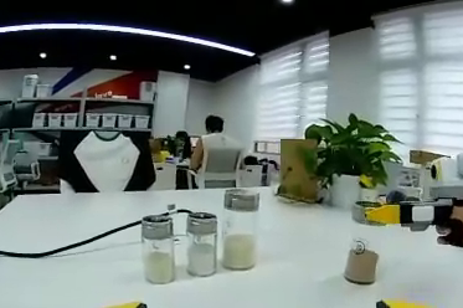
Distance to the camera of the potted plant, compared with the seasoning bottle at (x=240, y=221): farther.
Since the seasoning bottle won't move, the potted plant must go to the left in the image to meet it.
the on-screen vertical direction for getting the seasoning bottle to the potted plant is up
